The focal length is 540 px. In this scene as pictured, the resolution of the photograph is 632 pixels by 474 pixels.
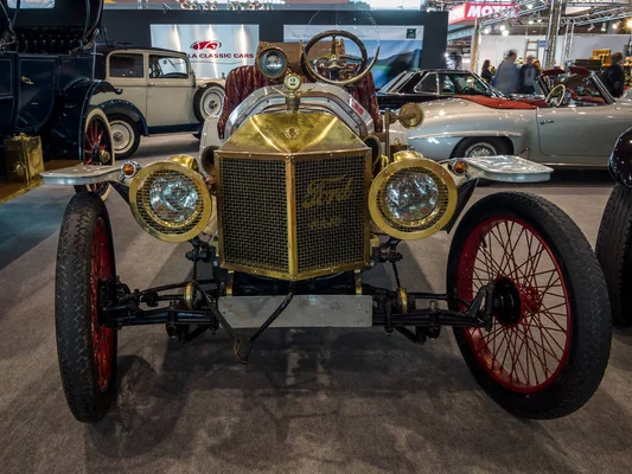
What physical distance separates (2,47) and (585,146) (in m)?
5.65

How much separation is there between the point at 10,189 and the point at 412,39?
11112mm

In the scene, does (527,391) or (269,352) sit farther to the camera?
(269,352)

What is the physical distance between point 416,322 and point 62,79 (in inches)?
162

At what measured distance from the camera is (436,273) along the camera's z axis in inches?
139

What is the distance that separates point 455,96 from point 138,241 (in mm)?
4450

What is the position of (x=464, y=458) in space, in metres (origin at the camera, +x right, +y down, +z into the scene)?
(0.49, 0.74, 1.80)

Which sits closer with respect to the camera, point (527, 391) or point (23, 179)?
point (527, 391)

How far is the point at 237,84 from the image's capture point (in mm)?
3415

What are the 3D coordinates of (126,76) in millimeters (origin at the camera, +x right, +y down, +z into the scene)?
(-2840, -2404, 7979)

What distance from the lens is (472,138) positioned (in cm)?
585

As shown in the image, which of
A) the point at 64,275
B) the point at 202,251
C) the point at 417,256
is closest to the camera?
the point at 64,275

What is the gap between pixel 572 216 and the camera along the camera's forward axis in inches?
189

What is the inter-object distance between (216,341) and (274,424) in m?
0.70

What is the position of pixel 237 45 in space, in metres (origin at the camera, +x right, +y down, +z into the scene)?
(-1.86, -4.55, 12.74)

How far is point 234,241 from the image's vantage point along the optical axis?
201 centimetres

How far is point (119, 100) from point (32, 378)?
627 centimetres

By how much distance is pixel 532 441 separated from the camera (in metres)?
1.88

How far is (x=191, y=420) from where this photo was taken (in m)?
1.99

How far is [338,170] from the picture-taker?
1.91 meters

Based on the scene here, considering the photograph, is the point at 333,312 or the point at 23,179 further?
the point at 23,179

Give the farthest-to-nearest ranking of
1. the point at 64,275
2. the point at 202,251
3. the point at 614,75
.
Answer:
the point at 614,75
the point at 202,251
the point at 64,275

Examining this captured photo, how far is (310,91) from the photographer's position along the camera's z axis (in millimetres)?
2584
